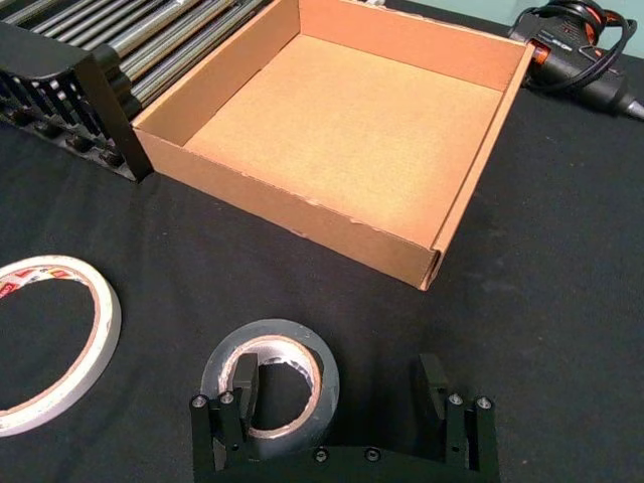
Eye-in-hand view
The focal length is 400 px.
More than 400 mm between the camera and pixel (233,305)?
No

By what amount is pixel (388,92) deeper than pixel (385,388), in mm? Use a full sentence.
Along the optical axis, pixel (388,92) is offset behind pixel (385,388) by 123 mm.

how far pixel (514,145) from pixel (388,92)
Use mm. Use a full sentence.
Taking depth into account, pixel (514,145) and pixel (388,92) are 104 mm apart.

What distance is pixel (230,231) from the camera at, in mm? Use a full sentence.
From the viewpoint of this photo, pixel (230,231) is 243 mm away.

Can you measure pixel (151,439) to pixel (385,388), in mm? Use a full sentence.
The vector from pixel (151,439) to pixel (385,388) has a length of 111 mm.

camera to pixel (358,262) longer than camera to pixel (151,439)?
Yes

